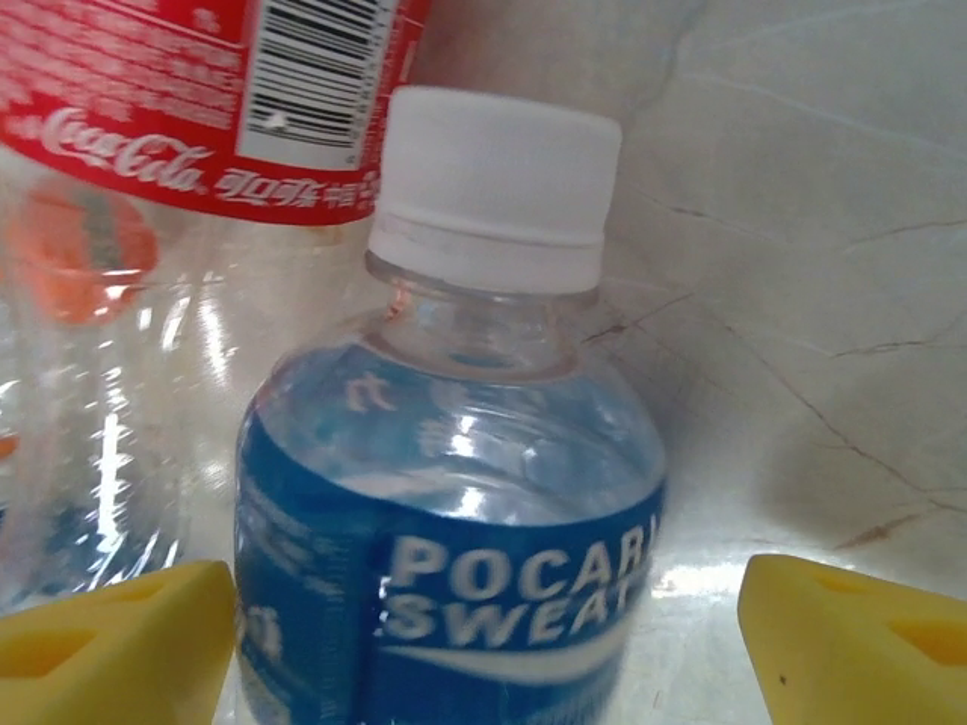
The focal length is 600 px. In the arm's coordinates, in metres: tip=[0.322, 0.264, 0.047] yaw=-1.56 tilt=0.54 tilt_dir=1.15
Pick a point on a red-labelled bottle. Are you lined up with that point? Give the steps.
Red-labelled bottle: pixel (197, 91)
Spot straight below the gripper: (485, 588)
Offset right in the image ≈ -0.028 m
Offset up in the image ≈ 0.072 m
Image right, in the arm's axes = (cos(yaw), sin(yaw)) = (cos(-1.56), sin(-1.56)) = (0.011, -1.000)
Image up, in the arm's axes = (-sin(yaw), cos(yaw)) = (1.000, 0.011)
Move = offset right × image right + offset up × image up = -0.028 × (0.011, -1.000) + 0.072 × (1.000, 0.011) = (0.072, 0.029) m
Goal = tip + move = (0.322, 0.264) + (0.072, 0.029) = (0.394, 0.293) m
Length of the move = √(0.072² + 0.029²) = 0.078 m
Lined up (within 0.02 m)? 0.078 ≥ 0.02, so no
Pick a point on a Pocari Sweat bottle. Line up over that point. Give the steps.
Pocari Sweat bottle: pixel (455, 514)
Spot straight below the gripper: (485, 588)
Offset right in the image ≈ 0.008 m (measured in the arm's xy plane; from this camera angle, the point appears left of the landing spot)
Offset up in the image ≈ 0.026 m
Image right, in the arm's axes = (cos(yaw), sin(yaw)) = (cos(-1.56), sin(-1.56)) = (0.011, -1.000)
Image up, in the arm's axes = (-sin(yaw), cos(yaw)) = (1.000, 0.011)
Move = offset right × image right + offset up × image up = 0.008 × (0.011, -1.000) + 0.026 × (1.000, 0.011) = (0.026, -0.008) m
Goal = tip + move = (0.322, 0.264) + (0.026, -0.008) = (0.348, 0.256) m
Length of the move = √(0.026² + (-0.008)²) = 0.027 m
Lined up to begin with (within 0.02 m)? 0.027 ≥ 0.02, so no
